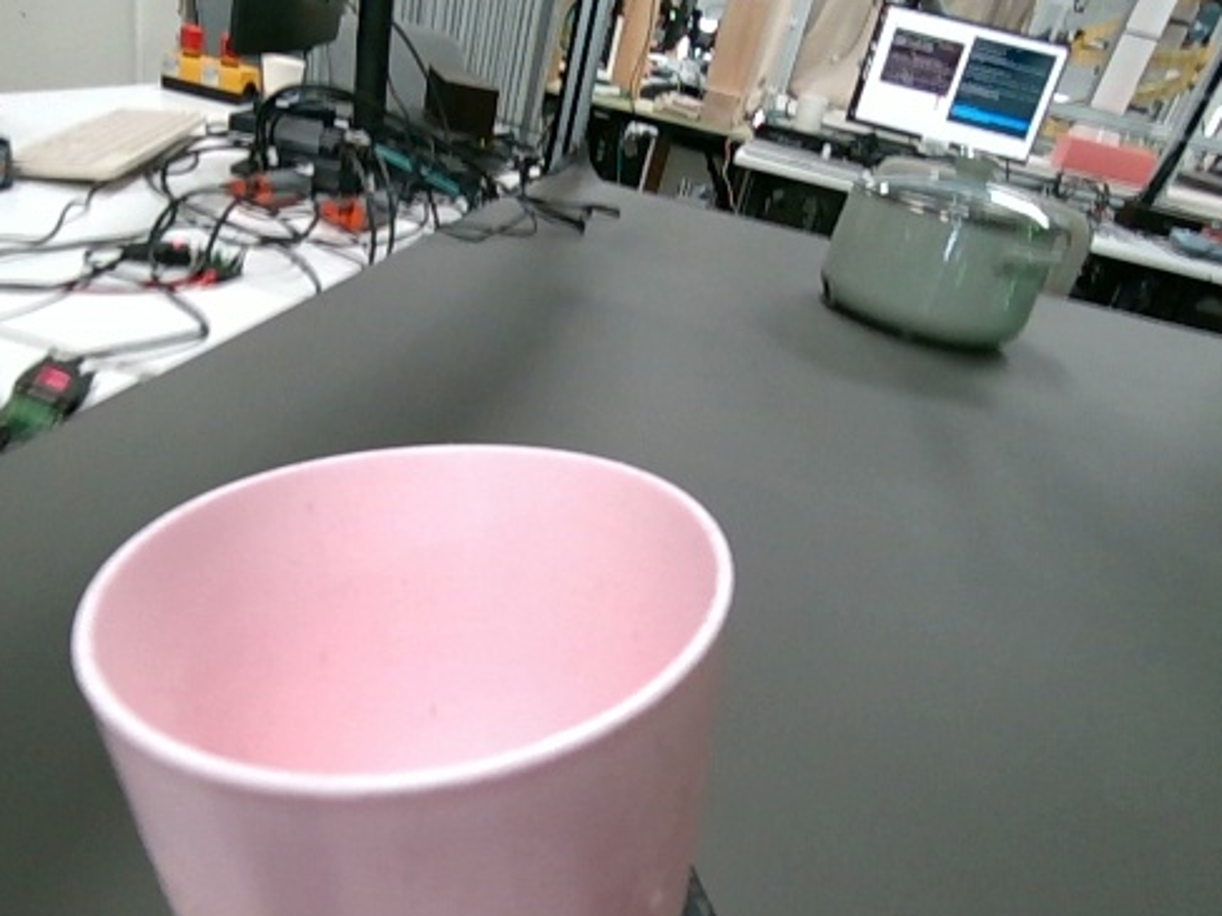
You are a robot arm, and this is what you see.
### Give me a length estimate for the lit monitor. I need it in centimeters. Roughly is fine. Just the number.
51

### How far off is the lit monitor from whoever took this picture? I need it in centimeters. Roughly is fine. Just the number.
271

